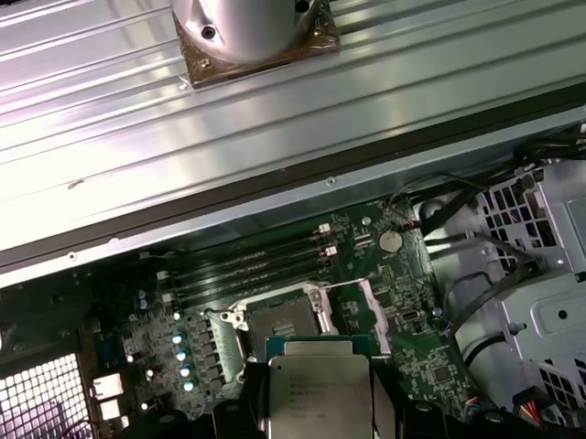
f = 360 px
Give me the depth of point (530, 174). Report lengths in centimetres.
About 25.6 centimetres.
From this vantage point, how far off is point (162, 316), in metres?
The camera is 0.326 metres from point (162, 316).
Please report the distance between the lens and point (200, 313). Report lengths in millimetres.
Roughly 325 millimetres from the viewpoint.
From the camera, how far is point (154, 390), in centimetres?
31.8 centimetres, roughly.
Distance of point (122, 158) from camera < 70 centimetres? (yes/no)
yes
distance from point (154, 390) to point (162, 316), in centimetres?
roughly 6.5 centimetres
